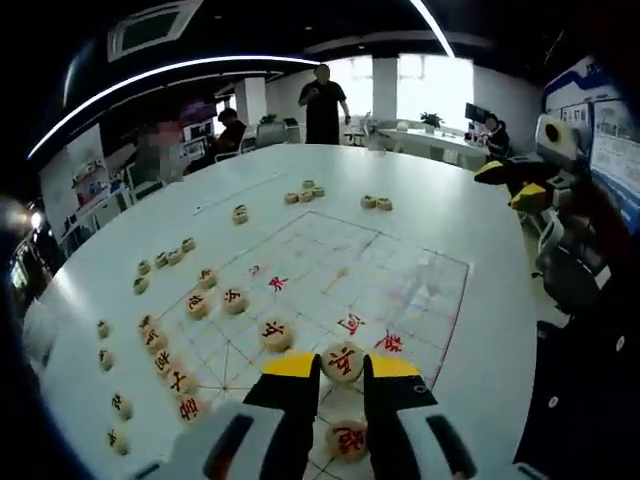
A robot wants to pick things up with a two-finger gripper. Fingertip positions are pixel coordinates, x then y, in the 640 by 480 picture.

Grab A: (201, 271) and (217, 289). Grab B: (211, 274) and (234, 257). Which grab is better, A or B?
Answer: A

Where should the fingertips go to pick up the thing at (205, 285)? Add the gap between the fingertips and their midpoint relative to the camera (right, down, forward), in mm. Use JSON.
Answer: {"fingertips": [[191, 290], [223, 270]], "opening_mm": 46, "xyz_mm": [-145, 25, 207]}

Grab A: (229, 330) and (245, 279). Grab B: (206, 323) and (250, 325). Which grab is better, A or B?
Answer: A

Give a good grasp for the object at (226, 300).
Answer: [[215, 313], [254, 291]]

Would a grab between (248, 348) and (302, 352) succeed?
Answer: No

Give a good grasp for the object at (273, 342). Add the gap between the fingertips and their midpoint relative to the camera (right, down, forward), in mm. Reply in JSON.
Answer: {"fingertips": [[250, 348], [302, 324]], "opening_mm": 48, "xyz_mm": [-47, 62, 156]}

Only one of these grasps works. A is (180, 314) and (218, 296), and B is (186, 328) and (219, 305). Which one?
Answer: A

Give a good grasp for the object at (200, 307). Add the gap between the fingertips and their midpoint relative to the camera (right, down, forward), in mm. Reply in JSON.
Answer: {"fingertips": [[182, 320], [215, 294]], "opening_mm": 47, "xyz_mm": [-138, 49, 177]}

